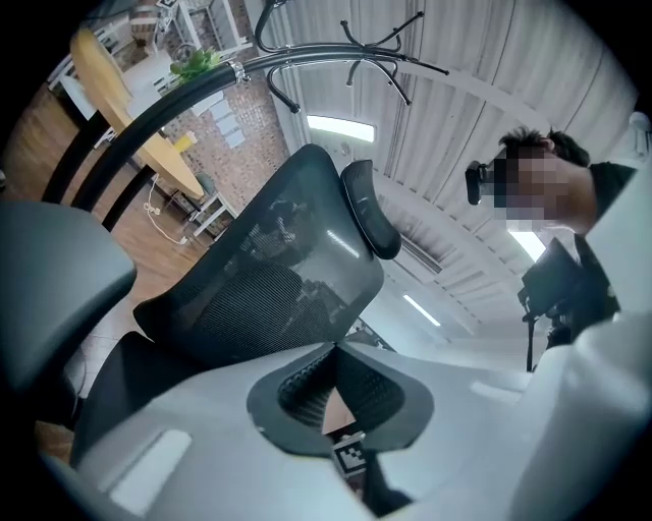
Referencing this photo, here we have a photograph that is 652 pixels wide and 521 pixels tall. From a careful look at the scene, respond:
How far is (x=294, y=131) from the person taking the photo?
88.14 inches

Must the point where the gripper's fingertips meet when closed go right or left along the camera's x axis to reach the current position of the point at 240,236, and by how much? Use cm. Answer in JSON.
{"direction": "left", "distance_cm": 14.9}

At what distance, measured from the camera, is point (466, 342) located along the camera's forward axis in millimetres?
2739

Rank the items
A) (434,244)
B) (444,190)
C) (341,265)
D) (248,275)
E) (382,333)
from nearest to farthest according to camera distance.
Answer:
1. (248,275)
2. (341,265)
3. (444,190)
4. (434,244)
5. (382,333)

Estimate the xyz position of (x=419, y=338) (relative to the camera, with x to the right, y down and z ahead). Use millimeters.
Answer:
(2374, 2040, 3602)

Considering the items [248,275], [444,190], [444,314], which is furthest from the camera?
[444,314]

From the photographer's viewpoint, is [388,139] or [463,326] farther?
[463,326]

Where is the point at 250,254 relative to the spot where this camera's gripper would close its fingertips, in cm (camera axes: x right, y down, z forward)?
(-14.0, -6.7, 12.1)

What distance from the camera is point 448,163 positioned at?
4.434ft

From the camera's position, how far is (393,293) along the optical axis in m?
3.947

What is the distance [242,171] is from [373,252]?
282.2 centimetres

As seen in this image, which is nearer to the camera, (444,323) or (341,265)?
(341,265)

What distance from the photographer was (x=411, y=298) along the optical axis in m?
3.430

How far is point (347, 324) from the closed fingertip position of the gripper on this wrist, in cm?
35.2

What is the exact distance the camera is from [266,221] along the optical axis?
24.3 cm

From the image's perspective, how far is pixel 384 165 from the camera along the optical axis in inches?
81.11

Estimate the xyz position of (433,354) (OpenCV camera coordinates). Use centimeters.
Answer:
(277.7, 249.7, 337.8)

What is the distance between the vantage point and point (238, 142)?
1.837 metres

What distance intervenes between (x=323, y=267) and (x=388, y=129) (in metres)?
2.269

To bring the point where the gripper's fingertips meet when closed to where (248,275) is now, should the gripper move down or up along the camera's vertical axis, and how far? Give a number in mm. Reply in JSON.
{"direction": "up", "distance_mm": 34}

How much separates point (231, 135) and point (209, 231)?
62.69 inches

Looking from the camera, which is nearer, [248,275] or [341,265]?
[248,275]

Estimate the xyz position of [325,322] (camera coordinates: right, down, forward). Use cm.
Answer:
(-1.5, 14.6, 36.7)

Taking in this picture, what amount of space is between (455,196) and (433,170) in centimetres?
44.8

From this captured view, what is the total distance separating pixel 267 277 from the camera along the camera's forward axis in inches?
10.08

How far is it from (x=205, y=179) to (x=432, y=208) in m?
3.323

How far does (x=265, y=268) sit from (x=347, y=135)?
198.2 centimetres
